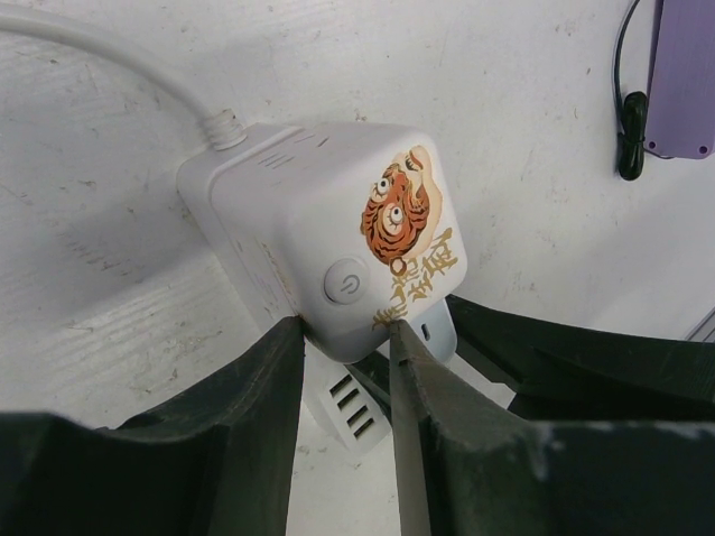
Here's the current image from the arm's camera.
how far left or right do the fingers have to go to be in line with the purple power strip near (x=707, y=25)
Measure in cm. Count right as positive.
=> +24.3
Along the approach axis only, how far from the fingertips to the purple power strip, in cm?
=> 26.5
